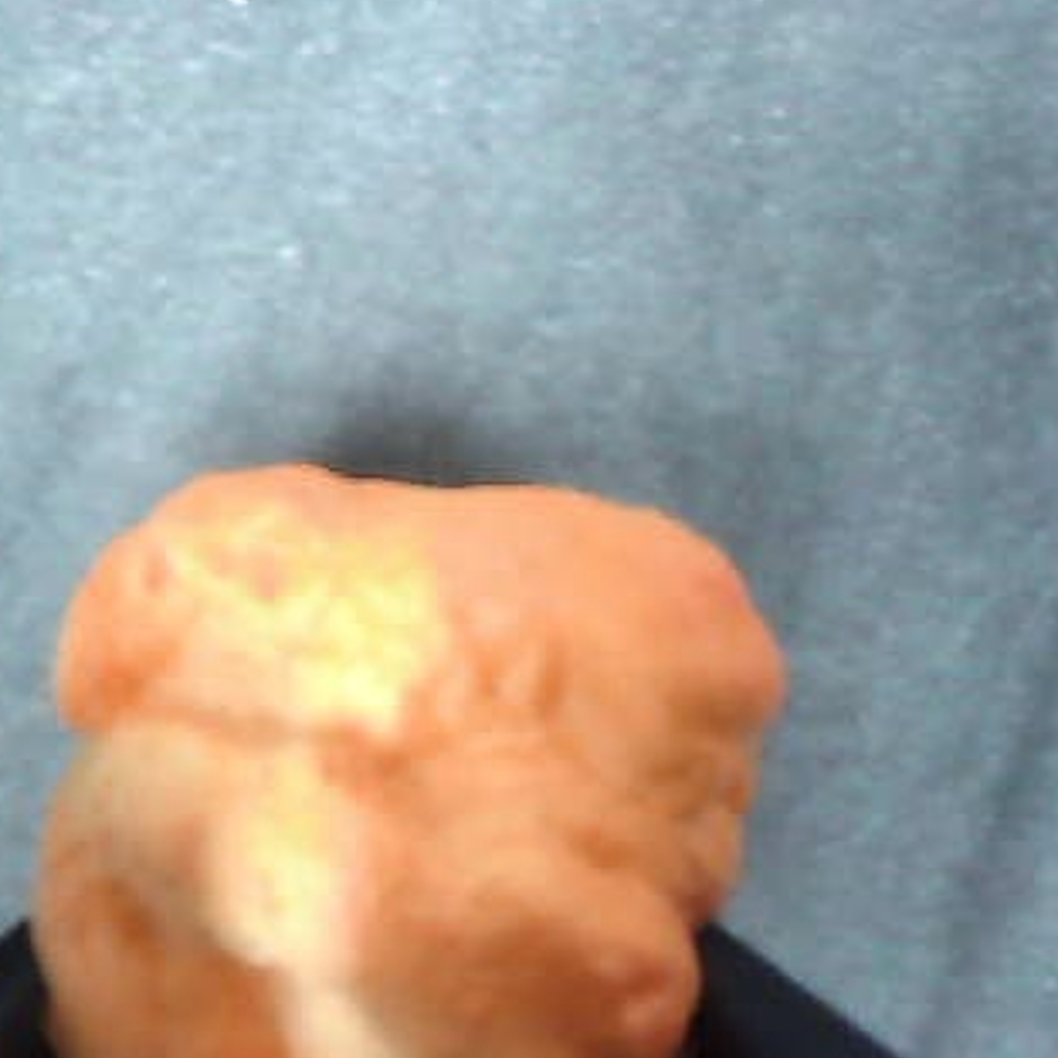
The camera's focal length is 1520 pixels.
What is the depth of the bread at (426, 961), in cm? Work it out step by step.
True size ≈ 4.5 cm
Opposite edges: (35, 926), (700, 987)
Size in the image = √((700 - 35)² + (987 - 926)²) = 668 px
Depth = focal length × true size / size in the image = 1520 × 4.5 / 668 = 10.2 cm
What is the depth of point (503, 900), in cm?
9.3
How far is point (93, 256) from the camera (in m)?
0.153
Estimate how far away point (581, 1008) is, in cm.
9.3
